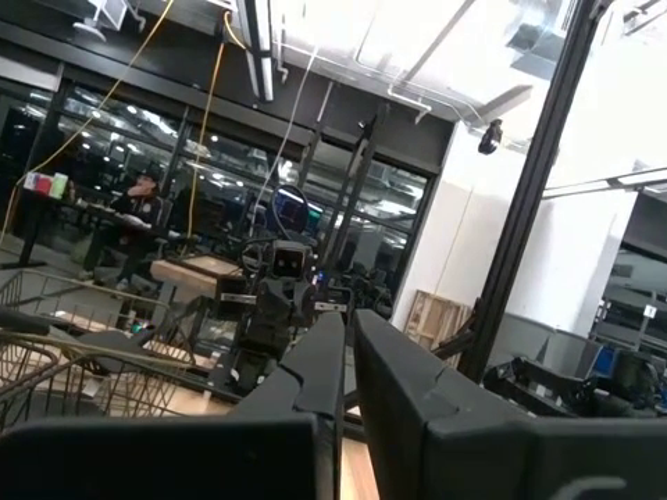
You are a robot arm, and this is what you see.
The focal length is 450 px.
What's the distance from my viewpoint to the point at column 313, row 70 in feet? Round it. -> 16
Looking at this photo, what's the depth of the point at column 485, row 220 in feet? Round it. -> 16
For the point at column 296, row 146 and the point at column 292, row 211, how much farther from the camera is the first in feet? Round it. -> 4
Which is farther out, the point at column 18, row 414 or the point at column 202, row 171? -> point at column 202, row 171
